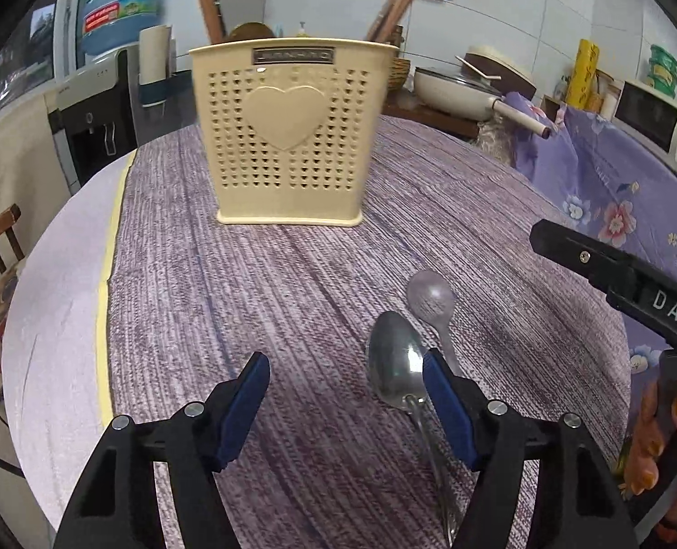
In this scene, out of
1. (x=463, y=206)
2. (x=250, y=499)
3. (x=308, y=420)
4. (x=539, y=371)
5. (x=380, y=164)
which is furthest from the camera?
(x=380, y=164)

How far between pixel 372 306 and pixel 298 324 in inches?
1.98

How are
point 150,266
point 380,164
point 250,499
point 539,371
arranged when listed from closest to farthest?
point 250,499 < point 539,371 < point 150,266 < point 380,164

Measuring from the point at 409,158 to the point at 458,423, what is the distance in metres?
0.379

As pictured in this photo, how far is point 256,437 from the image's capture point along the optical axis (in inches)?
4.66

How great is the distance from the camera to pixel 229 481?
99 mm

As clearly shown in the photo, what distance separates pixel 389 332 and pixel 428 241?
0.122m

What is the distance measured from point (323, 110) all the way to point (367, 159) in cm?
5.4

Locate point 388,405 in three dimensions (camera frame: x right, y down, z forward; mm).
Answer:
(27, 71, 137)

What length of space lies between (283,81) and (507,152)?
780 millimetres

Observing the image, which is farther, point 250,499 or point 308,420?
point 308,420

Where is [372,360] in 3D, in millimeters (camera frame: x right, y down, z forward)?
(18, 46, 143)

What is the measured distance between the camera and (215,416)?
0.212ft

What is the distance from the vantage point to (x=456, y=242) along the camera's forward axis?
24.2 centimetres

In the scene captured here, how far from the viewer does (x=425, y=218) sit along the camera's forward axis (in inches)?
10.31

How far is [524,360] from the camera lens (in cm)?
15.8

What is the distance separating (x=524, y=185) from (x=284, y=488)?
50.8 centimetres

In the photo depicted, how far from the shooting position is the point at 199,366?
14.1 centimetres

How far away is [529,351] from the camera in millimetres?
162

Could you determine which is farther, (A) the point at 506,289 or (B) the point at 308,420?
(A) the point at 506,289

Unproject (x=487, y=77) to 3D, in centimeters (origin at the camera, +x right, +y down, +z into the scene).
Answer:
(43.8, -59.8, 58.6)

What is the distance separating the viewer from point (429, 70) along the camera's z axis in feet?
1.978
